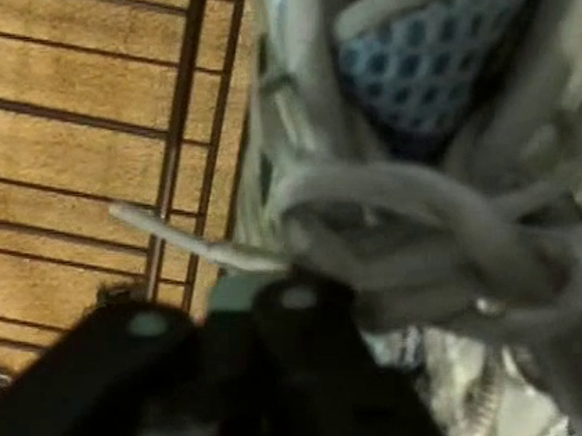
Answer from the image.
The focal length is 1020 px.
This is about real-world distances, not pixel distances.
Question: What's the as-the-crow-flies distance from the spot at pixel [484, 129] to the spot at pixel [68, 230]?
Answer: 17.0 inches

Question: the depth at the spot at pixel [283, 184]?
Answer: 5.9 inches

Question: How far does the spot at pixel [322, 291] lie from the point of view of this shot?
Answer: 5.1 inches

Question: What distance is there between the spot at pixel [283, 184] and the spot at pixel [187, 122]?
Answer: 15.6 inches

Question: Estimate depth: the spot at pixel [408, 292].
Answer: 5.4 inches

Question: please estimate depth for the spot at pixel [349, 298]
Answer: 5.2 inches

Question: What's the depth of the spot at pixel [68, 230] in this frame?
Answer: 21.9 inches

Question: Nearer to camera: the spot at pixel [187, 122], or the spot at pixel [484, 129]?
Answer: the spot at pixel [484, 129]

